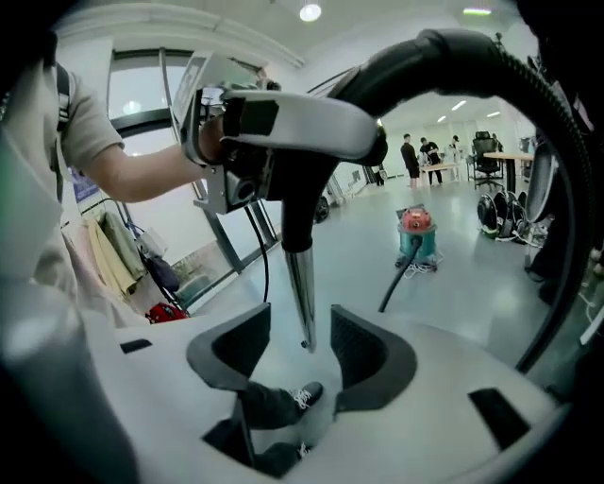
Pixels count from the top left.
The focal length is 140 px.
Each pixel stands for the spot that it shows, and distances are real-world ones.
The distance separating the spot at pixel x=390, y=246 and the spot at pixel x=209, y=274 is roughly 8ft.
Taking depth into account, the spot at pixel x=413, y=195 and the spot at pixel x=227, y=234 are 13ft apart.
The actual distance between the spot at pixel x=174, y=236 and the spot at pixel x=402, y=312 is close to 8ft.
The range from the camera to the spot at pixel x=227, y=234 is 7ft.
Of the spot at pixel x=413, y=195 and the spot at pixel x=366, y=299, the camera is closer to the spot at pixel x=366, y=299.
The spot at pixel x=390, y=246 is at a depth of 5ft.
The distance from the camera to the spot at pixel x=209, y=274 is 6ft.
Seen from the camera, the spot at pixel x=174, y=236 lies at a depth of 5ft.
